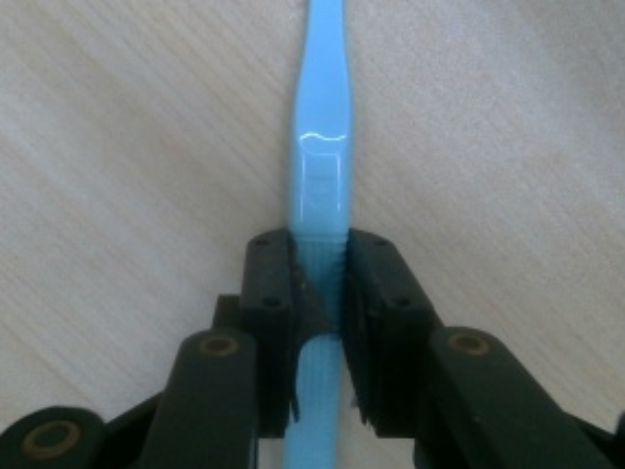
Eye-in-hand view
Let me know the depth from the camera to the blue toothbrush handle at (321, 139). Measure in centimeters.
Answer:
10.1 centimeters from the camera.
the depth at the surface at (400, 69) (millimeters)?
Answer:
101 millimeters or so.
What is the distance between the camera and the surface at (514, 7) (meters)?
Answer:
Roughly 0.100 meters from the viewpoint.
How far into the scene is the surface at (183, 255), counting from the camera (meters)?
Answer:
About 0.109 meters from the camera.
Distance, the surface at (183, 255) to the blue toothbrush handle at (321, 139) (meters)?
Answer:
It's about 0.041 meters.
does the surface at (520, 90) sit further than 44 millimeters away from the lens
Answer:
Yep
